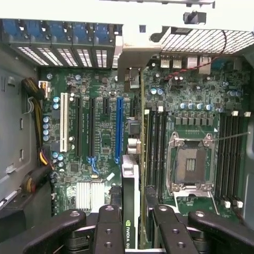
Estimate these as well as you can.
**Question:** Which one's further back, the CPU socket at (x=189, y=164) or the spot at pixel (x=3, y=209)?
**Answer:** CPU socket at (x=189, y=164)

**Question:** Could you estimate how far the motherboard at (x=89, y=159) is from the camera in m? No need to be exact.
**Answer:** 0.31

**Question:** Which is nearer in depth, the spot at pixel (x=171, y=83) or the gpu at (x=130, y=182)?
**Answer:** gpu at (x=130, y=182)

